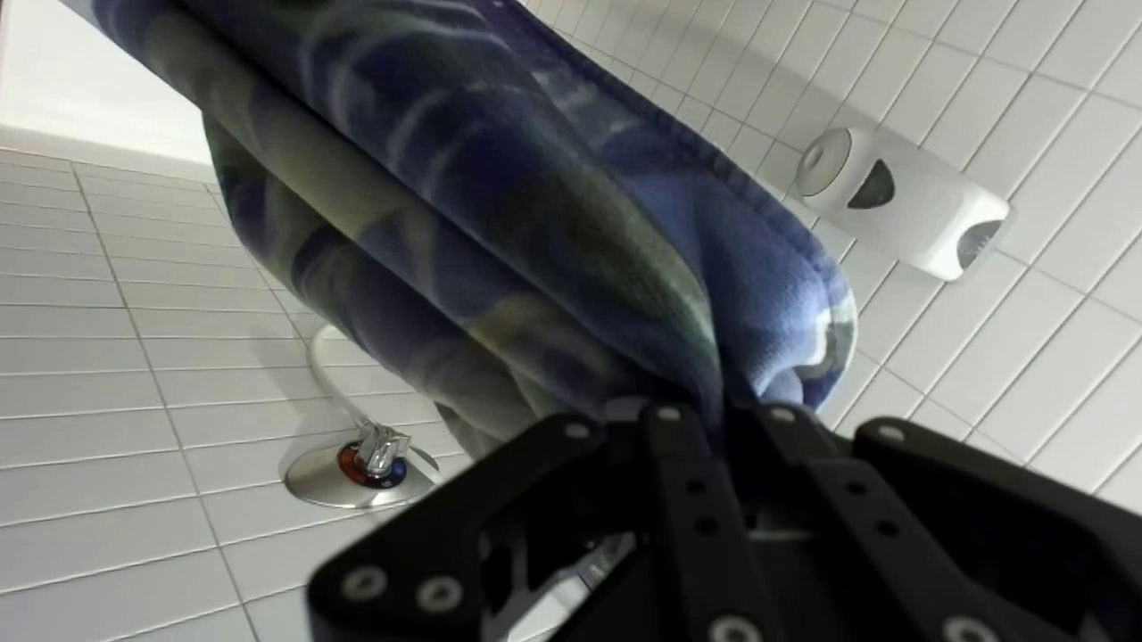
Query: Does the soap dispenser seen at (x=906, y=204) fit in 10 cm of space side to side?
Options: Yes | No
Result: No
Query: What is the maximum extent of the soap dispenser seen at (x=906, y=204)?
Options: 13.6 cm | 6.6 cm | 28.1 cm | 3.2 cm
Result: 28.1 cm
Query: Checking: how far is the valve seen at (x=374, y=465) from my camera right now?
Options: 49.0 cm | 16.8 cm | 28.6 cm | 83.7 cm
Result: 83.7 cm
